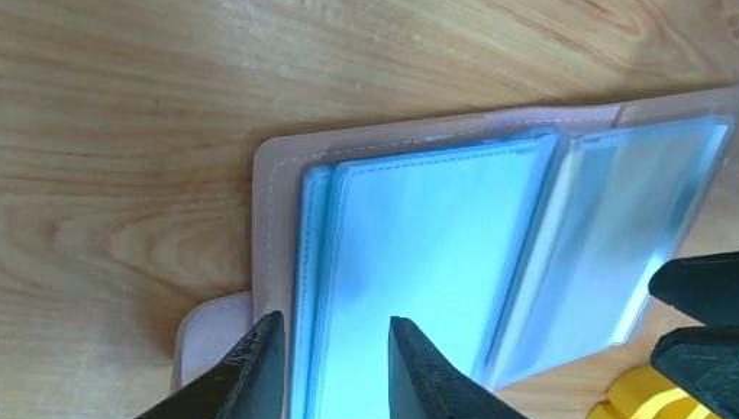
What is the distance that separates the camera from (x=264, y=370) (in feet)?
0.36

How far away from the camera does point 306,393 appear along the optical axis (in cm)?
17.2

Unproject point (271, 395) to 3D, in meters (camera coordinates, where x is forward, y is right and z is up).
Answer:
(0.099, -0.016, -0.030)

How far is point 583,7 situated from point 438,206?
5.8 centimetres

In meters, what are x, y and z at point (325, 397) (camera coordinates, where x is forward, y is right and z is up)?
(0.173, -0.013, -0.053)

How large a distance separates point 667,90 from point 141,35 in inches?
5.76

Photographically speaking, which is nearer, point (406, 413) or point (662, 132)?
point (406, 413)

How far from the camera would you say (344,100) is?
0.452 feet

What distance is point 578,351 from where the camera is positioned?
229 mm

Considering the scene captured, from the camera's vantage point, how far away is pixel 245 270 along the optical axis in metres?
0.15

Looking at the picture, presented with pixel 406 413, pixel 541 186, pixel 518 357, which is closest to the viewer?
pixel 406 413

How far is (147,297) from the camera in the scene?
0.14 meters

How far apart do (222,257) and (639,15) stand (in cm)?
12.1

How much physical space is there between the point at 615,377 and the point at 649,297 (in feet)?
0.16

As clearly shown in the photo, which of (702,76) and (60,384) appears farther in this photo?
(702,76)

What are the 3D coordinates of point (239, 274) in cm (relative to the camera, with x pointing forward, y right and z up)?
(14.9, -3.1, -1.6)

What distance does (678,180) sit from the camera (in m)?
0.20

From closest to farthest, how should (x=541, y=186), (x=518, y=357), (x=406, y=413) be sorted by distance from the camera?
(x=406, y=413) < (x=541, y=186) < (x=518, y=357)

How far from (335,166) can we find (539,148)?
0.06 m

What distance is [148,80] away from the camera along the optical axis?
0.380 feet

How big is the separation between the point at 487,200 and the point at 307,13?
0.222ft

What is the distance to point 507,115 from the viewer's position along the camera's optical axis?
0.16 m

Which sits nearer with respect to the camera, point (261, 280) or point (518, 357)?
point (261, 280)
